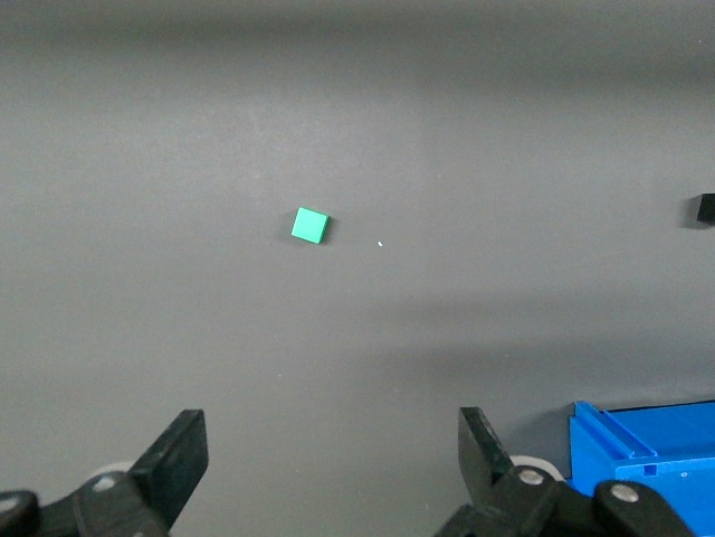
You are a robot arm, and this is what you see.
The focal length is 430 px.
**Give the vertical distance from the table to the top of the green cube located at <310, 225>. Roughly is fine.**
3 cm

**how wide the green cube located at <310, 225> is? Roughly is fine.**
4 cm

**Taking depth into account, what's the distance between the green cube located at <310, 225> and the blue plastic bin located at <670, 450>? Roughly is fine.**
49 cm

